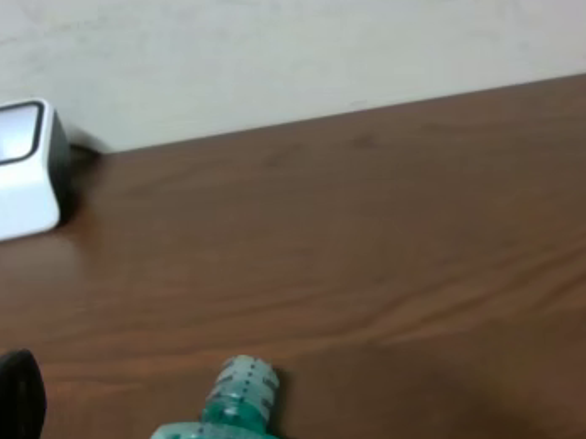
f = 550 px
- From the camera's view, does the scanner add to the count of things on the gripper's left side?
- Yes
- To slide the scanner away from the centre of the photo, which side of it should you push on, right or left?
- Right
